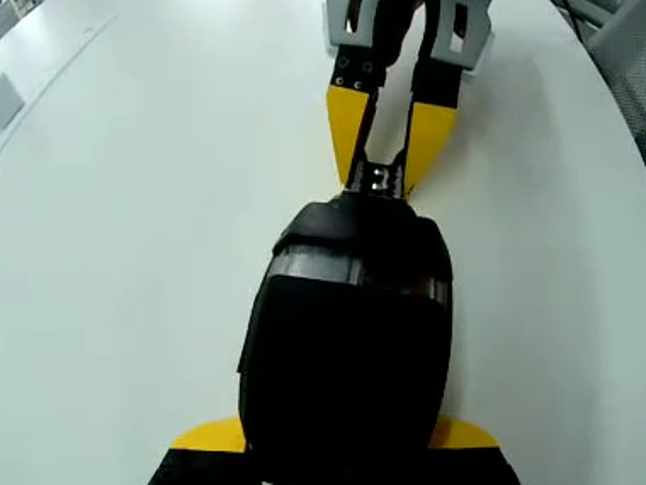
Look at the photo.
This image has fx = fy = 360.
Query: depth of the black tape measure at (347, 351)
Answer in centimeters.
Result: I'd estimate 6.3cm.
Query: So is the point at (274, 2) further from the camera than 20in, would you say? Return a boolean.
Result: False
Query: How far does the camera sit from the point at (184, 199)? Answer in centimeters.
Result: The depth is 19.6cm.
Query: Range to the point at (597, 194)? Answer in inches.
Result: Looks like 7.0in.
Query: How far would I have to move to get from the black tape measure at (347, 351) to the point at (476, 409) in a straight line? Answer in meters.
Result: Around 0.107m, point to point.
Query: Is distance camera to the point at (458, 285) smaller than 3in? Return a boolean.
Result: False
